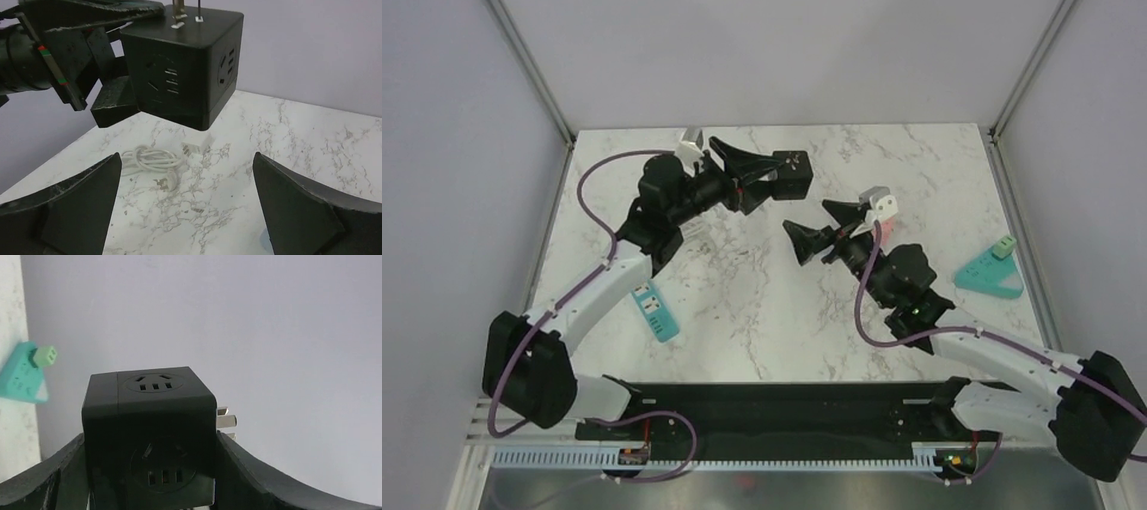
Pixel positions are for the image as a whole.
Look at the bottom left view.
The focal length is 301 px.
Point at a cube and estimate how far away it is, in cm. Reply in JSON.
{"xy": [150, 422], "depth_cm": 12.7}
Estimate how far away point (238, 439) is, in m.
0.778
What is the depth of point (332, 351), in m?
0.712
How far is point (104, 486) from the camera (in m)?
0.135
